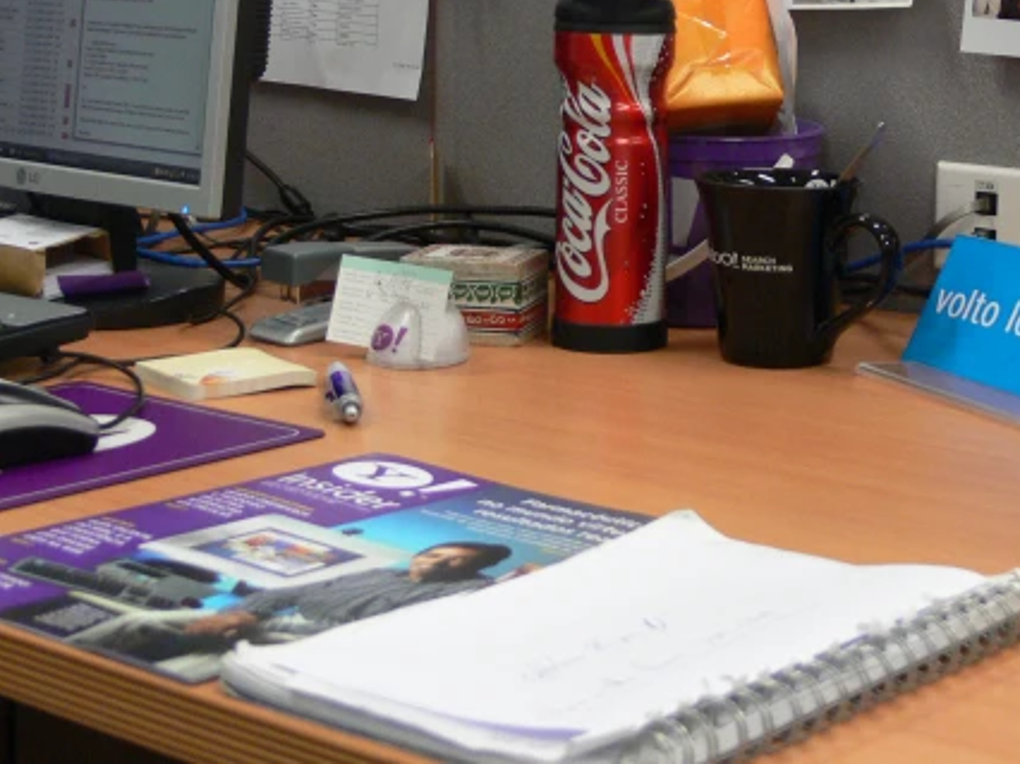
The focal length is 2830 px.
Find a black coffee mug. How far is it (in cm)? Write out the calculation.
Pixel: (788, 262)
Opposite edges: (784, 171), (793, 367)
Apparent span = √((793 - 784)² + (367 - 171)²) = 196 px
Actual span ≈ 9.8 cm
Distance from the camera = focal length × actual span / apparent span = 2830 × 9.8 / 196 = 141.5 cm
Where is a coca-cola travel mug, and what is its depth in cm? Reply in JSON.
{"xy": [614, 173], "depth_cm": 143.9}
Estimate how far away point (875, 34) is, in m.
1.552
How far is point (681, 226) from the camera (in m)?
1.500
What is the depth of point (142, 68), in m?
1.475
